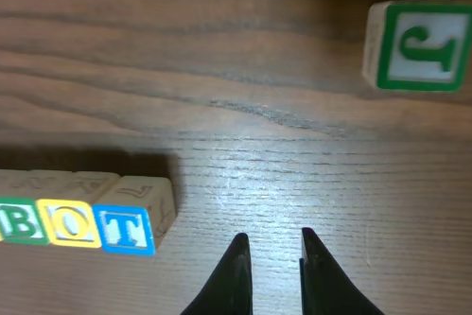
Tell me if the blue-edged block located at <122, 220> is further right than the fingers. Return JSON.
Answer: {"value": false}
Tell me if the cube located at <421, 31> is further right than the fingers. Return JSON.
Answer: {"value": true}
Find how much the cube located at <421, 31> is above or below the end effector axis, per the wrist camera. Measure in meters. Return JSON. Count up as positive.
Answer: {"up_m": 0.062}
How far is the blue-edged block located at <122, 220> in front of your fingers, counting only the gripper's forward direction? Measure in meters. Return JSON.
Answer: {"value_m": 0.052}
If we only count the gripper's forward direction, how far is the cube located at <421, 31> from the fingertips? Measure in meters. Return JSON.
Answer: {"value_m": 0.040}
